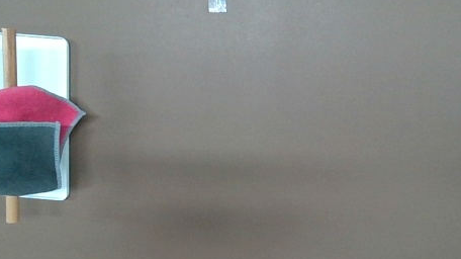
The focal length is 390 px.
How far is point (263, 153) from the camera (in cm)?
57.5
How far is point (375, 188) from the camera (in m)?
0.582
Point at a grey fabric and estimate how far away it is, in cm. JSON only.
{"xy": [10, 159], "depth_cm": 46.7}
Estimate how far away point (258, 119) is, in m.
0.566
